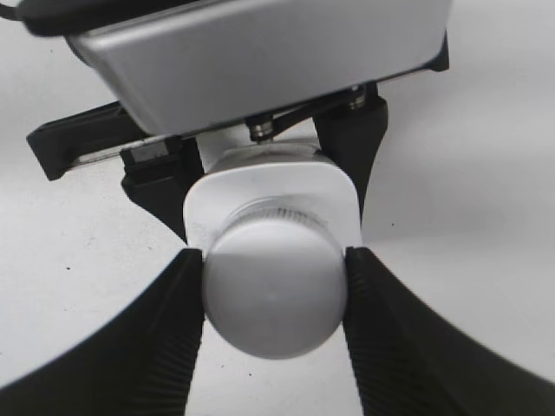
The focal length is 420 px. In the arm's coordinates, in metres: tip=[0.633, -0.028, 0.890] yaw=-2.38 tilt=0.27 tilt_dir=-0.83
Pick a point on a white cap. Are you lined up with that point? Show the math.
White cap: pixel (273, 288)
Where the gripper would land: (275, 281)
Error right in the image ≈ -0.001 m
Error up in the image ≈ 0.002 m
Image right, in the arm's axes = (cos(yaw), sin(yaw)) = (cos(-2.38), sin(-2.38)) = (-0.724, -0.690)
Image up, in the arm's axes = (-sin(yaw), cos(yaw)) = (0.690, -0.724)
Move = error right × image right + error up × image up = -0.001 × (-0.724, -0.690) + 0.002 × (0.690, -0.724) = (0.002, -0.001) m
New position = tip + move = (0.633, -0.028) + (0.002, -0.001) = (0.635, -0.029) m
Distance to move = √(0.002² + (-0.001)²) = 0.002 m
Lined up (within 0.02 m)? 0.002 < 0.02, so yes
